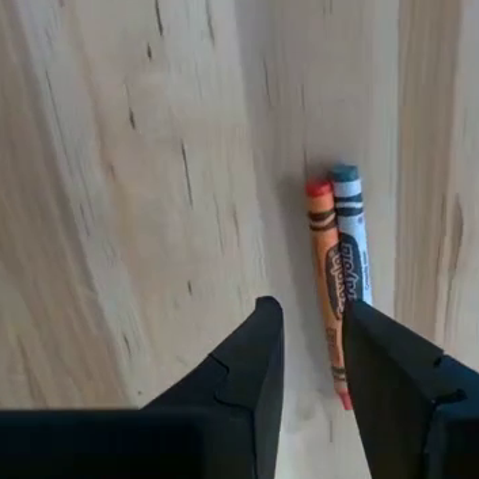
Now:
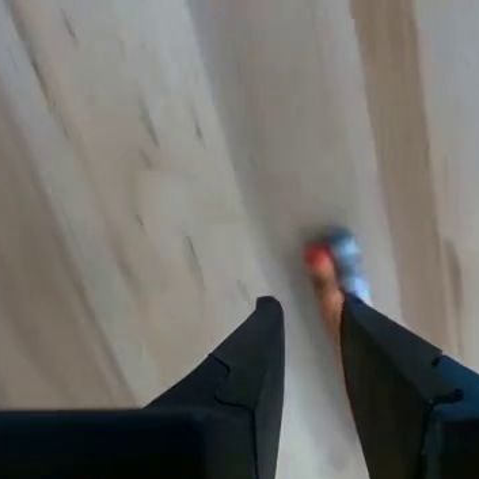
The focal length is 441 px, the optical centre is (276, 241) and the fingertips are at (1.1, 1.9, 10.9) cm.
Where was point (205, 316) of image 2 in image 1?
[191, 238]
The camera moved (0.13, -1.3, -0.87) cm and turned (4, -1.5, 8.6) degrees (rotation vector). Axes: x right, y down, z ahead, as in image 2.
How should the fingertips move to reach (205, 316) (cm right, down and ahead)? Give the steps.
Match in image 1: (191, 238)
Lens distortion: small
Corrected for the turn = (191, 238) rotated by (-4, 1.5, -8.6) degrees = (205, 281)
Parallax in y = 281 - 316 = -35 px
Pixels from centre = 281 - 241 = 40 px
Depth = (focal length · move down - pixels from centre · move ahead) / parallax = (441 · (-1.3) - 40 · (-0.87)) / (-35) = (-573.3 - (-34.8)) / (-35) = -538.5 / (-35) = 15.4 cm
Right of the camera = (x - centre x) · depth / focal length = (205 - 276) · 15.4 / 441 = -2.5 cm
Down from the camera = (y - centre y) · depth / focal length = (316 - 241) · 15.4 / 441 = 2.6 cm
From the fingertips = (right, down, depth) - fingertips = (-2.5, 2.6, 15.4) - (1.1, 1.9, 10.9) = (-3.6, 0.7, 4.5) cm
Would closing now pinch that exact spot? no
